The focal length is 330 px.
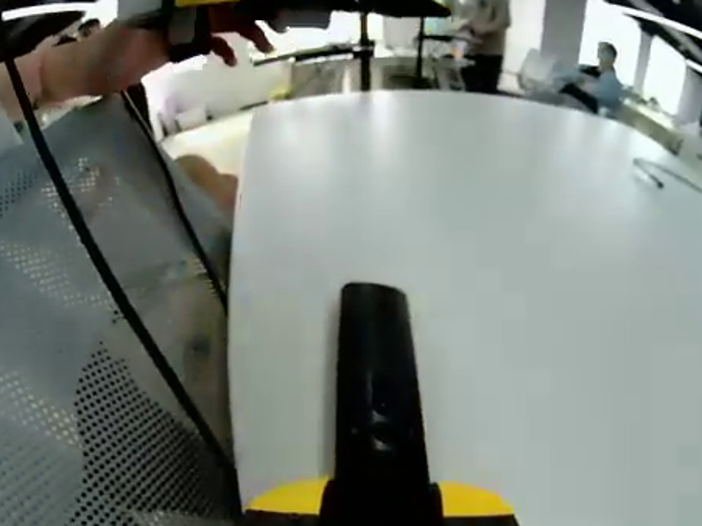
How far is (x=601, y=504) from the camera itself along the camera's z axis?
8.6cm

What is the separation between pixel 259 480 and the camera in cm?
11.4

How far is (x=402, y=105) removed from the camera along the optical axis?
566 millimetres

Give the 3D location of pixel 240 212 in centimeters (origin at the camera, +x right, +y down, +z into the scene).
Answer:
(-9.8, -4.7, 27.9)

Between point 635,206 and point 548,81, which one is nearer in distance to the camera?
point 635,206

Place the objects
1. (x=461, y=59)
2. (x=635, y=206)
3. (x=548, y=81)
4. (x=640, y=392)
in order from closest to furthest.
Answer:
(x=640, y=392) → (x=635, y=206) → (x=461, y=59) → (x=548, y=81)

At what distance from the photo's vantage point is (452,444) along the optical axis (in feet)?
0.404

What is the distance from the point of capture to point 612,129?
64.4cm

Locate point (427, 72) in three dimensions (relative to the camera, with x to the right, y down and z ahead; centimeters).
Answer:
(47.5, -132.9, 193.7)

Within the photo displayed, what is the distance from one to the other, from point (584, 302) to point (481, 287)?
0.077m

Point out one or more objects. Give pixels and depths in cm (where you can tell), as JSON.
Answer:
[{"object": "black remote control", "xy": [377, 403], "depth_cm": 12.0}, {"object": "white table", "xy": [564, 263], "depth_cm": 21.2}, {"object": "grey mesh chair", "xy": [19, 434]}]

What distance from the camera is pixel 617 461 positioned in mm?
100

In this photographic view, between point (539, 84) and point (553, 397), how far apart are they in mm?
3109

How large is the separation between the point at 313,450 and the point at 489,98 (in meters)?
0.815

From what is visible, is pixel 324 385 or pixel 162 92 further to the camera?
pixel 162 92

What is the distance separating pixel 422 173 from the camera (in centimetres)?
32.1

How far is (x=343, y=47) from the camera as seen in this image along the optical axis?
0.700m

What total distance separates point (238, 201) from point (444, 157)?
226 mm
